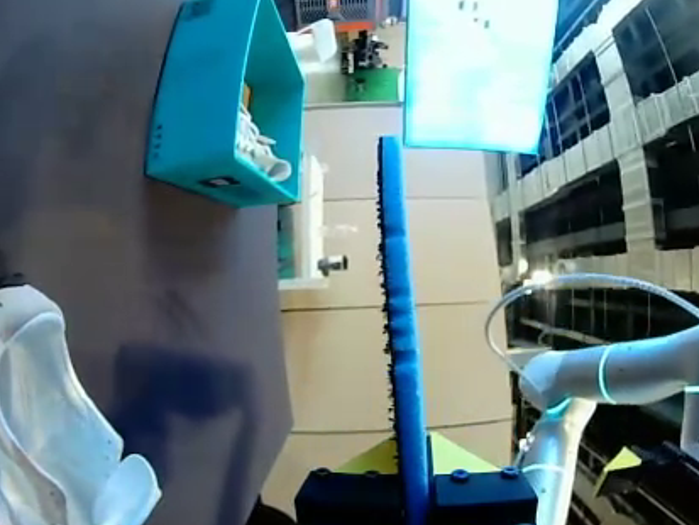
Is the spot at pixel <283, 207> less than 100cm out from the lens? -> No.
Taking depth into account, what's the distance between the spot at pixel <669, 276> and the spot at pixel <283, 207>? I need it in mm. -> That's roughly 4590mm.
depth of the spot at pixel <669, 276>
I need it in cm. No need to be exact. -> About 322cm.
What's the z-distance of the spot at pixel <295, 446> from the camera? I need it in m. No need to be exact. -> The camera is 2.16m from the spot at pixel <295, 446>.
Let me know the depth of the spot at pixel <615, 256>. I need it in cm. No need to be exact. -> Approximately 430cm.
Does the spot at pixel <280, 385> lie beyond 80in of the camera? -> No.
